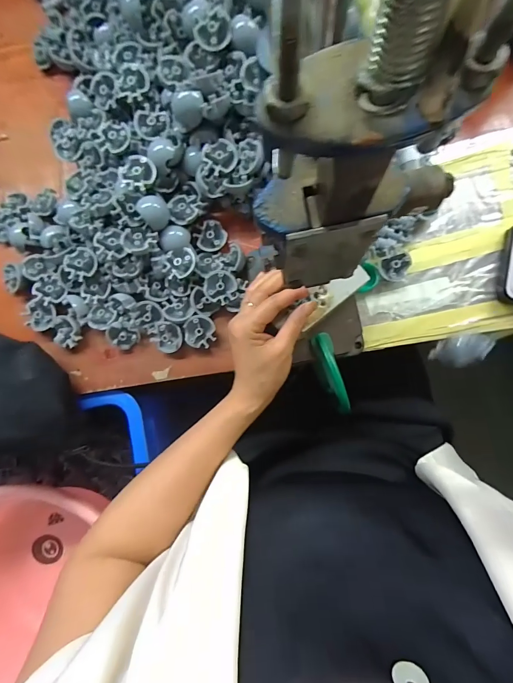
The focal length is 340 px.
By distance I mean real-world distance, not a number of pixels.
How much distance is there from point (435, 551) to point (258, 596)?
0.391 feet

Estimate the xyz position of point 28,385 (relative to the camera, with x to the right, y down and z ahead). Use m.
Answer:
(-0.243, 0.047, 0.360)

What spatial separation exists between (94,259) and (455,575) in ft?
1.437

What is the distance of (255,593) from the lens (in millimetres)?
201

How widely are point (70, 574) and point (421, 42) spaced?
0.403 meters

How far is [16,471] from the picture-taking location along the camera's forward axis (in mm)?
575

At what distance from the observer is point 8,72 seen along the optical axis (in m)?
0.479

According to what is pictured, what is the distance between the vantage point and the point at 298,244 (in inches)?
7.08

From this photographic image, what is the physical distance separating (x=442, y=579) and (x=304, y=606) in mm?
88

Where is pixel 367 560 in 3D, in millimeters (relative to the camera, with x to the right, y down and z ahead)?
(72, 143, 220)

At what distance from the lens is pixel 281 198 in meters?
0.177

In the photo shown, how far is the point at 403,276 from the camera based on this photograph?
15.49 inches

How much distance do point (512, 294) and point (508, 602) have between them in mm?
304

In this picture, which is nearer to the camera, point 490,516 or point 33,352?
point 490,516

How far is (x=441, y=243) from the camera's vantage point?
40.1cm

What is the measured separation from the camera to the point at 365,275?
35.0 centimetres

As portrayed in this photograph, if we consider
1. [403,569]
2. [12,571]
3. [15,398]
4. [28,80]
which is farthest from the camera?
[12,571]

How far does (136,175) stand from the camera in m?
0.368

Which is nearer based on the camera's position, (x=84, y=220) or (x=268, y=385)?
(x=268, y=385)

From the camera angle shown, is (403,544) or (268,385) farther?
(268,385)

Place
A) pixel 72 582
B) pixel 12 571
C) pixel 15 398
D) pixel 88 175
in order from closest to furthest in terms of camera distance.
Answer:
pixel 72 582, pixel 15 398, pixel 88 175, pixel 12 571

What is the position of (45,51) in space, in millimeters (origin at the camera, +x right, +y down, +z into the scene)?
(-284, -391, 455)

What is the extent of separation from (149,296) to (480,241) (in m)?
0.392
